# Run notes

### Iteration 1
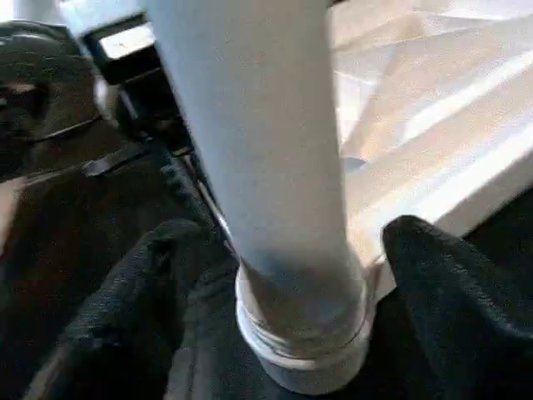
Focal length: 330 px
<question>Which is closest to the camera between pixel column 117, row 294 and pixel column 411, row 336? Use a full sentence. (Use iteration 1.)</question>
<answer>In the depth comparison of pixel column 117, row 294 and pixel column 411, row 336, the closer one is pixel column 117, row 294.</answer>

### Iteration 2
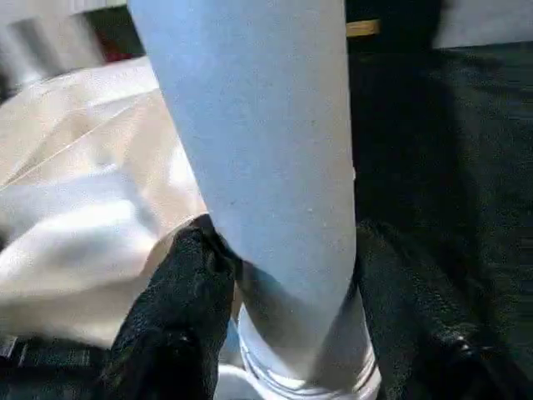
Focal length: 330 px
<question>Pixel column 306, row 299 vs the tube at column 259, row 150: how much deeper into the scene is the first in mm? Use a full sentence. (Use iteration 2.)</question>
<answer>How much farther pixel column 306, row 299 is than the tube at column 259, row 150 from the camera: 23 mm.</answer>

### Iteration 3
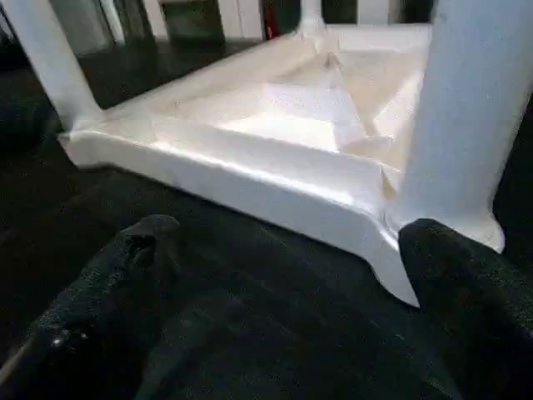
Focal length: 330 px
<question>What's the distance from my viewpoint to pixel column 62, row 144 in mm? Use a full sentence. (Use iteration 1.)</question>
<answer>The distance from the camera to pixel column 62, row 144 comes out to 378 mm.</answer>
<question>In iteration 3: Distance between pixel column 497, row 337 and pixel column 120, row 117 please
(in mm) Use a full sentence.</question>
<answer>Between pixel column 497, row 337 and pixel column 120, row 117, the distance is 305 mm.</answer>
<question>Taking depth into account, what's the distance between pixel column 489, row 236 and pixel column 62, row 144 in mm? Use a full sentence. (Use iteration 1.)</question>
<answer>The actual distance between pixel column 489, row 236 and pixel column 62, row 144 is close to 422 mm.</answer>
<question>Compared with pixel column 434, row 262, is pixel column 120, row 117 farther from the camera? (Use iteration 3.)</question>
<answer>yes</answer>
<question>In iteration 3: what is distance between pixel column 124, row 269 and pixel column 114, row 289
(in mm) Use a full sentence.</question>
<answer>Measured in 3D, the distance from pixel column 124, row 269 to pixel column 114, row 289 is 5 mm.</answer>
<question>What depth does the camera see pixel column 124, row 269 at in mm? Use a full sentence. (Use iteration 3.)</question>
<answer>Measured from the camera, pixel column 124, row 269 is 68 mm away.</answer>
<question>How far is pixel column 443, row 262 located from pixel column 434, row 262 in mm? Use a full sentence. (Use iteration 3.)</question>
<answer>Pixel column 434, row 262 lies at a distance from pixel column 443, row 262 of about 4 mm.</answer>
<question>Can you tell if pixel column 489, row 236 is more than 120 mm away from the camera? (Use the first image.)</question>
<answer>yes</answer>
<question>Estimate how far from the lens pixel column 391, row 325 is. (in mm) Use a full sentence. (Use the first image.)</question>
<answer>Pixel column 391, row 325 is at a depth of 166 mm.</answer>
